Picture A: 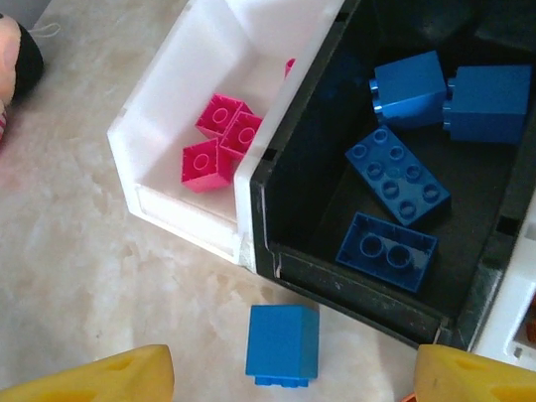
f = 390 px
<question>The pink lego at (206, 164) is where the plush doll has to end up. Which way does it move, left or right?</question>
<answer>Right</answer>
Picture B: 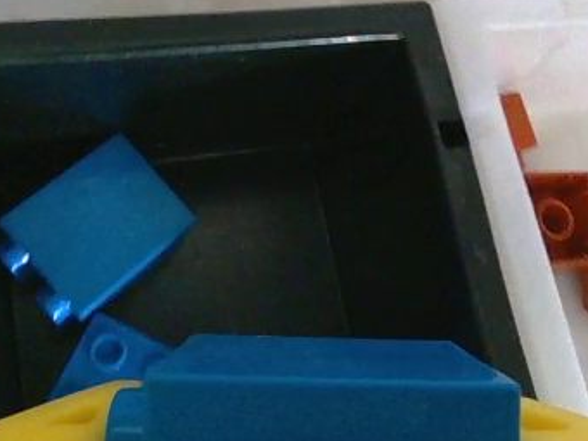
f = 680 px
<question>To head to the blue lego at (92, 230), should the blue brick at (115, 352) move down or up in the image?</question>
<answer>Up</answer>
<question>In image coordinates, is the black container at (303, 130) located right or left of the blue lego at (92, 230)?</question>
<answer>Right</answer>
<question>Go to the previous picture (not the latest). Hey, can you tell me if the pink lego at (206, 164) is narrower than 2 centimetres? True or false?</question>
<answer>False</answer>
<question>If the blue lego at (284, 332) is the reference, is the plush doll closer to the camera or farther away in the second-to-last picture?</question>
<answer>Farther</answer>
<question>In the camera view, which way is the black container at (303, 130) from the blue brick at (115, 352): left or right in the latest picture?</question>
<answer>Right</answer>
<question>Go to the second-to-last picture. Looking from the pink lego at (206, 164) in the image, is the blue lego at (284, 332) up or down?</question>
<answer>Down</answer>
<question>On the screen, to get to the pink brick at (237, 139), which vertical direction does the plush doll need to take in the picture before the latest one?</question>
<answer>Down</answer>
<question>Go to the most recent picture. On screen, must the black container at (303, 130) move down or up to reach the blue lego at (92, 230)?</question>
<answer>Down</answer>
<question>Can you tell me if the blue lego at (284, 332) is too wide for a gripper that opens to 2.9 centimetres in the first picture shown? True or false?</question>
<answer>True</answer>
